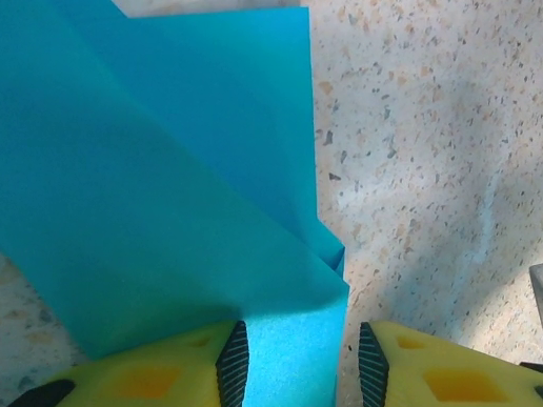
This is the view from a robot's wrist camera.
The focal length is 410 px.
**What's the range from the camera to the speckled table at (466,95)? A rough figure will do.**
Measured from the camera, the speckled table at (466,95) is 0.12 m away.

**Distance of the surface at (436,373) from the lens? A rough figure will do.**
As far as I can tell, the surface at (436,373) is 0.07 m from the camera.

**Please report the distance between the lens and the surface at (389,153). A rough figure will do.**
The z-distance from the camera to the surface at (389,153) is 0.11 m.

**i need the depth for the surface at (407,340)
A rough figure will do.**
The distance between the camera and the surface at (407,340) comes out to 0.08 m.

**Work out how far the surface at (511,75) is from the camera's viewpoint. A rough figure will do.**
In this image, the depth of the surface at (511,75) is roughly 0.13 m.

